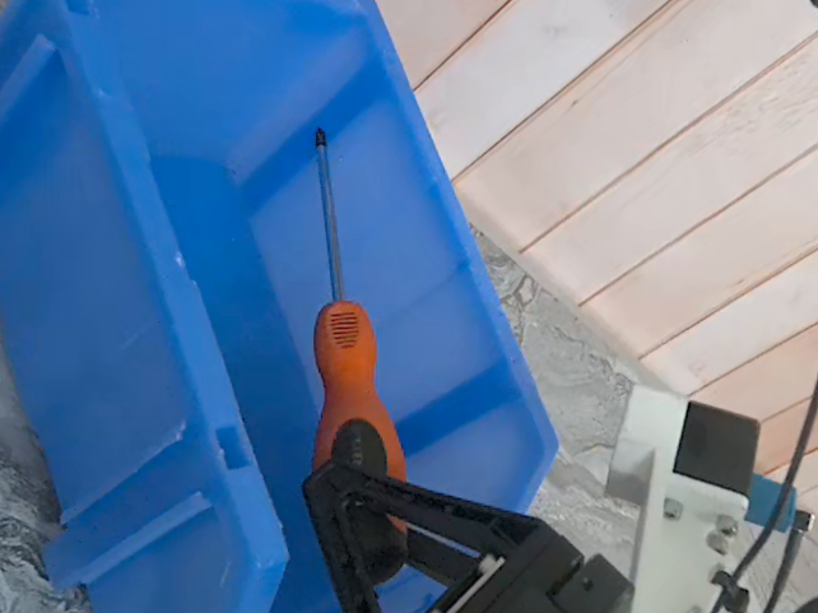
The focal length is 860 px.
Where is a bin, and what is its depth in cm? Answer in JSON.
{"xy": [166, 65], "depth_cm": 34.2}
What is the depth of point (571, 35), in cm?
52.8
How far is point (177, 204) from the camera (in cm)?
39.3
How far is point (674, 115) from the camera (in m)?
0.565
